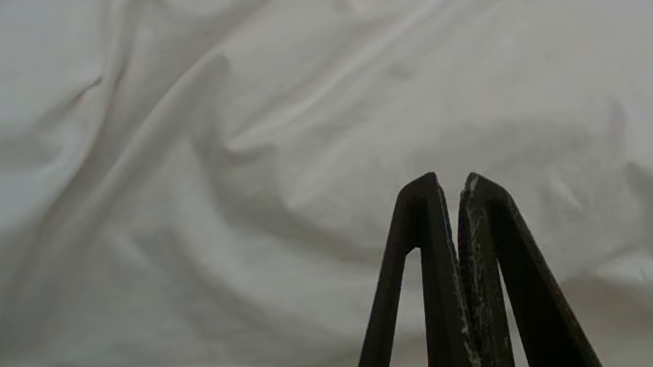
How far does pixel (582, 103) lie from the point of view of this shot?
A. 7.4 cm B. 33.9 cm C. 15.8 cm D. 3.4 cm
B
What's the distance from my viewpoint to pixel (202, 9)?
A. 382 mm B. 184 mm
A
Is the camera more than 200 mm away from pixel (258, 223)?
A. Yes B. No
A
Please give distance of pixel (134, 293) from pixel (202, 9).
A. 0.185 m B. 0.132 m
A
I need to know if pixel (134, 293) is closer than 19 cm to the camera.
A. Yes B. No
B
